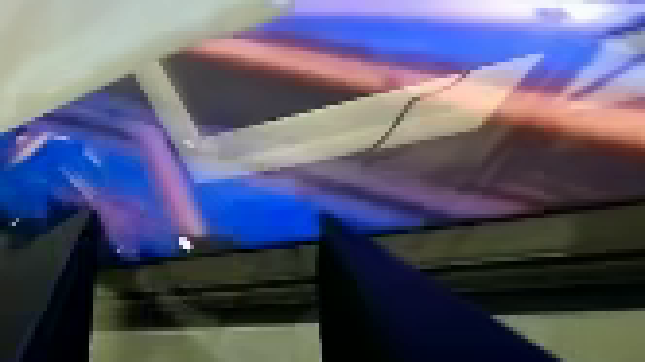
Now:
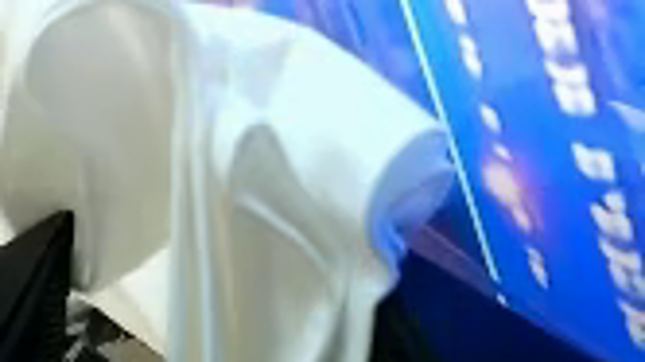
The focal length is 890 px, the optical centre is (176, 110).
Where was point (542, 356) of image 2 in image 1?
on the gripper
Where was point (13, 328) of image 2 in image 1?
on the gripper
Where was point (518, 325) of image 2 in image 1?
on the gripper
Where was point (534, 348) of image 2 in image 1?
on the gripper
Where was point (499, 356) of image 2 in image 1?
on the gripper
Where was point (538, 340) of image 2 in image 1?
on the gripper
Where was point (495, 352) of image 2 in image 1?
on the gripper
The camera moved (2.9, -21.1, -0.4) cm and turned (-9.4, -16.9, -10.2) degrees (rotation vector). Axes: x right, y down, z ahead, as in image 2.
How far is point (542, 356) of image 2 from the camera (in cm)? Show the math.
Match in image 1: it moves with the camera, so can't triangulate
Estimated depth ~ 11.6 cm
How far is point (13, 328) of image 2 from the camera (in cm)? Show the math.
Match in image 1: it moves with the camera, so can't triangulate
Estimated depth ~ 11.5 cm
